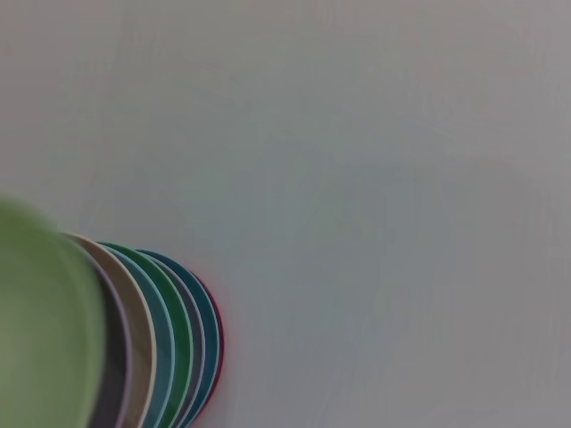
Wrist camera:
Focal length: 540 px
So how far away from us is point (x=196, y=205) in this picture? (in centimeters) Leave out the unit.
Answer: 56
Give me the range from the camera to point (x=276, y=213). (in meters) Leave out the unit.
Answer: 0.54
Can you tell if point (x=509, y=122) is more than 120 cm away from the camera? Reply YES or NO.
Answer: NO
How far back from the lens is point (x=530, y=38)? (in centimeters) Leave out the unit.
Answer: 50
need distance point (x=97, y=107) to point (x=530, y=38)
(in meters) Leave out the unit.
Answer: 0.44
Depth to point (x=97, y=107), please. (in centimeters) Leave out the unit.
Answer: 59
